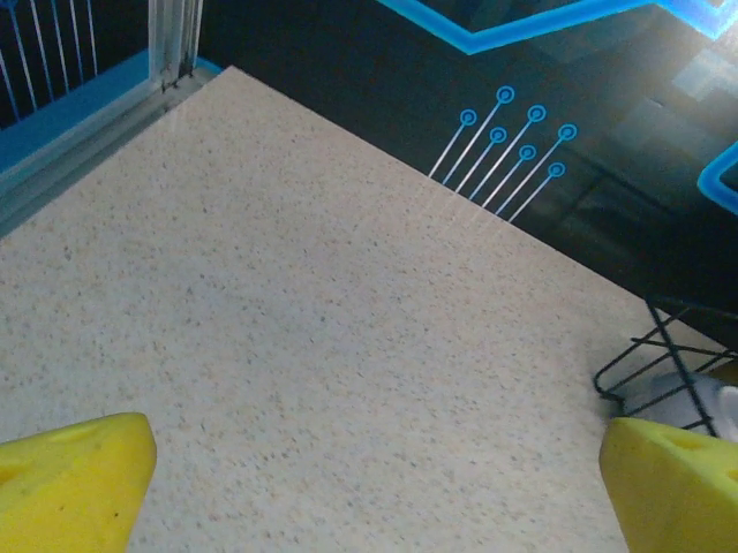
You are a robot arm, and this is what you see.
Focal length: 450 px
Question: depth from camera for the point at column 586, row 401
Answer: 42.3cm.

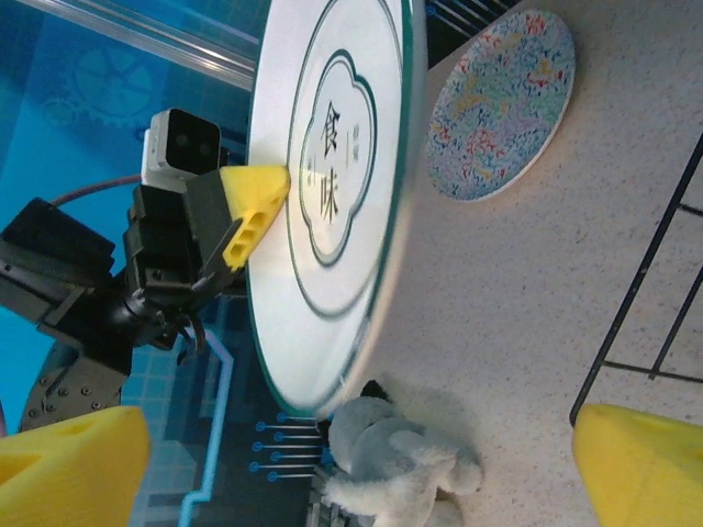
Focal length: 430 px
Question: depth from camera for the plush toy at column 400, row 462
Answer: 46.2cm.

